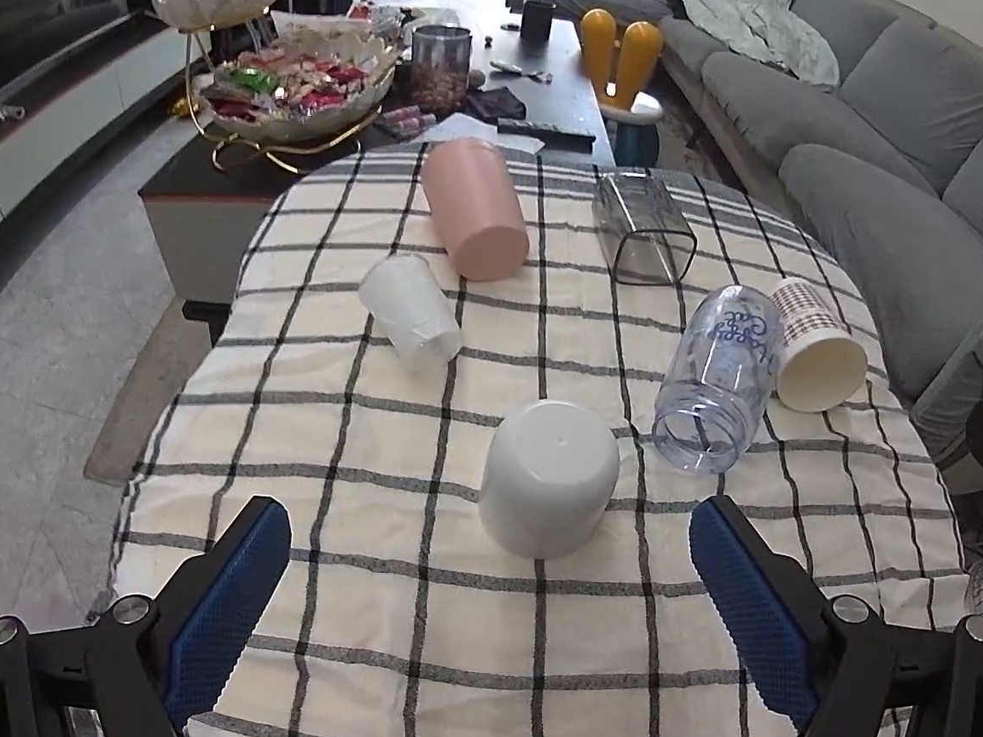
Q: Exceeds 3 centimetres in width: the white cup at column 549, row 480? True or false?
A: True
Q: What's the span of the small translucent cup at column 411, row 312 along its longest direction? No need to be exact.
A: 8 centimetres
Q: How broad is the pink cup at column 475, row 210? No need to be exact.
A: 7 centimetres
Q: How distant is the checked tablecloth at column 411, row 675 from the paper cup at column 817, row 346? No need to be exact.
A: 32 centimetres
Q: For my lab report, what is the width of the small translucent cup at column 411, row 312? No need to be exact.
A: 4 centimetres
